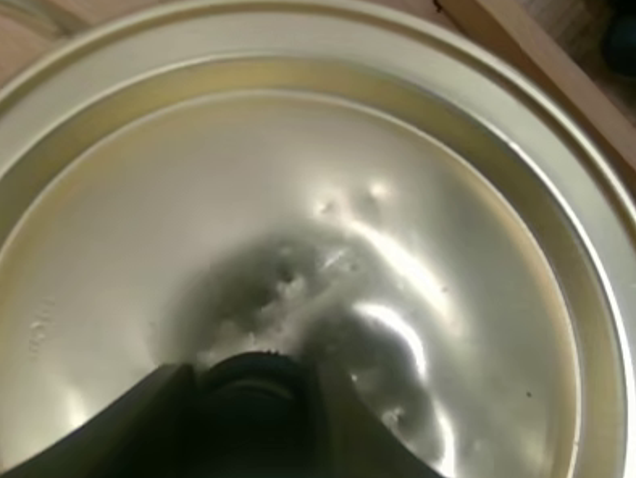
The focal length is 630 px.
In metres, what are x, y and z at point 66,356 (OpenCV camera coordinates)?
(-0.060, 0.028, 0.149)

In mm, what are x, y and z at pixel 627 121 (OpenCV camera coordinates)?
(86, -33, 173)

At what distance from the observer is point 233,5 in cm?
13.7

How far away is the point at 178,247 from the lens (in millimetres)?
148

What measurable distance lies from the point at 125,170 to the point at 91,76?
0.87 inches

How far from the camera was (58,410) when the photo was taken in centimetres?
15.0

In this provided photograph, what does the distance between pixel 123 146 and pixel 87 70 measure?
18mm

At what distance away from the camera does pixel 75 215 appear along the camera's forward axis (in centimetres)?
14.7

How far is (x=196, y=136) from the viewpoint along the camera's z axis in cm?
14.6

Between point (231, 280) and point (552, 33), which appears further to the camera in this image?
point (552, 33)

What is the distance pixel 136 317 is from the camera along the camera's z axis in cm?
14.9

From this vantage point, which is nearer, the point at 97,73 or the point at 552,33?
the point at 97,73

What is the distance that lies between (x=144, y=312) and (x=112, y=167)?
0.035 meters

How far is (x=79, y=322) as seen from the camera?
14.9 centimetres

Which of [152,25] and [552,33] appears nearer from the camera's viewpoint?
[152,25]

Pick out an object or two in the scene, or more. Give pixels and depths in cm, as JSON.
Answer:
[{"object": "dark knob", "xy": [251, 452], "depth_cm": 11.1}, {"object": "gold lid", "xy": [346, 220], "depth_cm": 14.7}]

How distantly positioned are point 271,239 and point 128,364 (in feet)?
0.148

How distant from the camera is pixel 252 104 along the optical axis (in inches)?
5.71
